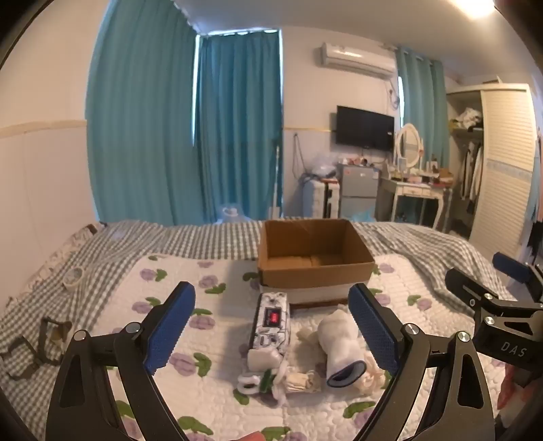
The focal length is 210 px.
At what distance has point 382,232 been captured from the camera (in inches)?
27.15

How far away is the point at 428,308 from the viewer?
1.147 ft

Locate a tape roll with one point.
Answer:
(73, 276)

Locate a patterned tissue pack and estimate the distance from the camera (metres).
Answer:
(270,326), 0.276 metres

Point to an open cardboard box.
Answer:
[316, 261]

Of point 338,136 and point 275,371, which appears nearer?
point 275,371

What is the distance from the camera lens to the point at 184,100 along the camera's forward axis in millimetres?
1597

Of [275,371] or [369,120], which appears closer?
[275,371]

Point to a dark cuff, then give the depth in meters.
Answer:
(334, 384), 0.210 meters

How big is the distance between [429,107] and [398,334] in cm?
298.0

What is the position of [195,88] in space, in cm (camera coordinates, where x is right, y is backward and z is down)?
(-79.1, -178.7, -150.6)

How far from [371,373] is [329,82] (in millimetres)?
2437

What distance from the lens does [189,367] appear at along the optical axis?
26.3cm

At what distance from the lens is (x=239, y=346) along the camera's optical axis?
32.0cm

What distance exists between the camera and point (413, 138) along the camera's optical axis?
73.27 inches

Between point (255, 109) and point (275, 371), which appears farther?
point (255, 109)

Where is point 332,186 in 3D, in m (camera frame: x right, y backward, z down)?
(0.572, -1.802, -0.373)

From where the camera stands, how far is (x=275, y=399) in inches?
9.03

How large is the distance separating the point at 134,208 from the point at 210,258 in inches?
33.81

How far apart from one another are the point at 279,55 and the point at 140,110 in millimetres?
1675

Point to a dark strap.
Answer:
[44, 340]

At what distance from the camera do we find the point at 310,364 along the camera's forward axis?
0.926 ft
